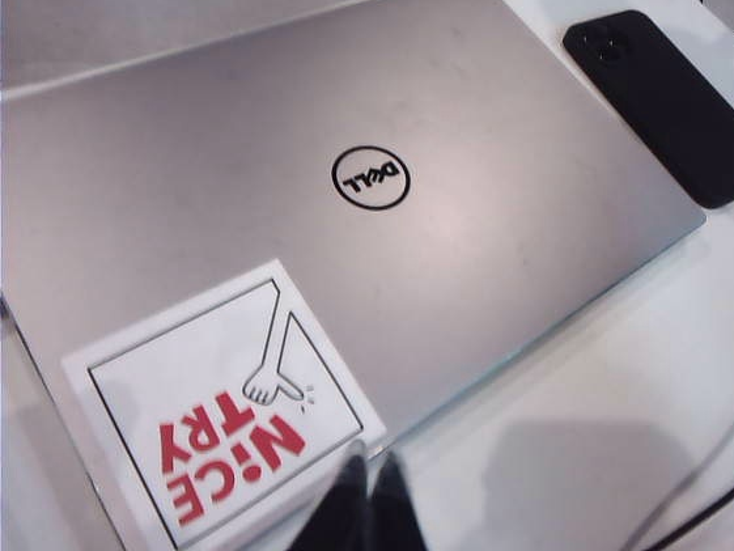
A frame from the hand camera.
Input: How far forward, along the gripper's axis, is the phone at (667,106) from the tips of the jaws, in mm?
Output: 330
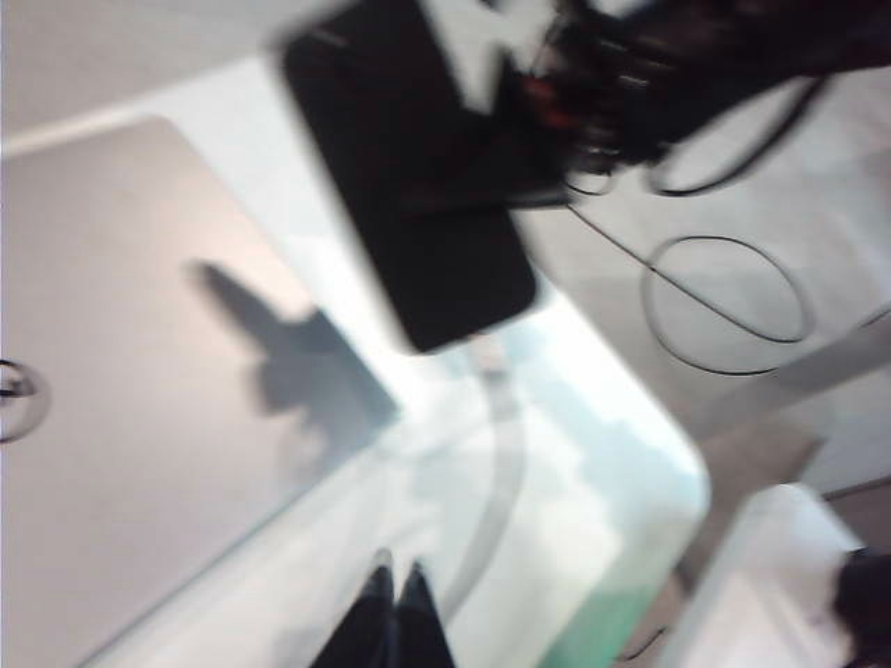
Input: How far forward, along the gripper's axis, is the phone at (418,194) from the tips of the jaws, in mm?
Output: 219
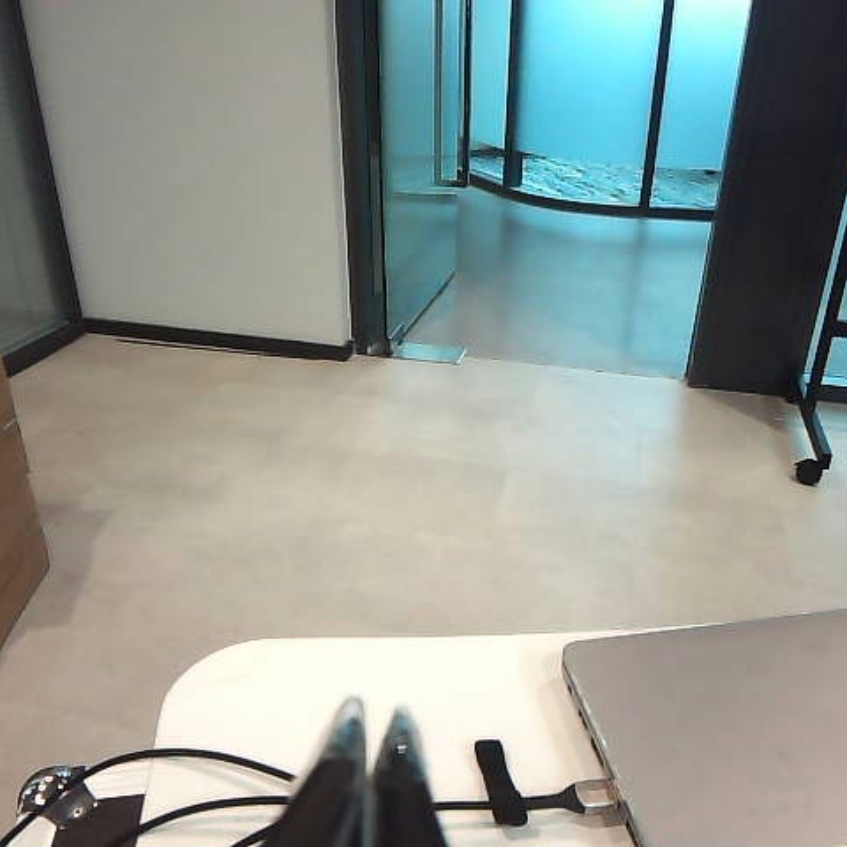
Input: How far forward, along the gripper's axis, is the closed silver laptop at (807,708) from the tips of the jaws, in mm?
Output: 211
